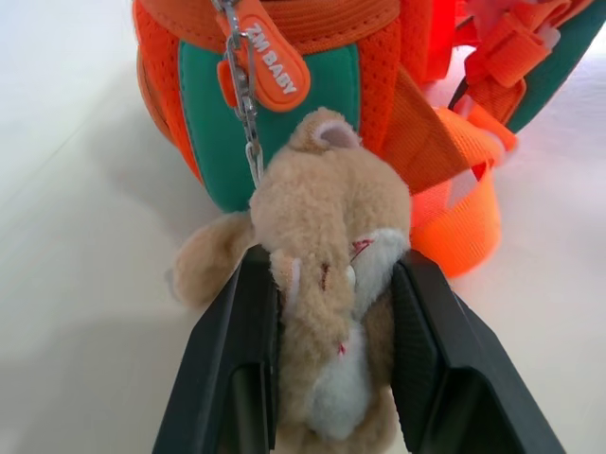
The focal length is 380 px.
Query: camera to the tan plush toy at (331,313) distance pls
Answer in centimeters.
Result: 7.0 cm
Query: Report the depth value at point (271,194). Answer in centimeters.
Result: 8.1 cm
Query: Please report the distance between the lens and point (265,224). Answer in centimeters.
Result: 7.8 cm
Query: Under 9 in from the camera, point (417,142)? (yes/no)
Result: yes
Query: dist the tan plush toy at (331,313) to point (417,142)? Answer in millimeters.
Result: 72 mm
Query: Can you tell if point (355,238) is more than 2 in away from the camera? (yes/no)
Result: yes
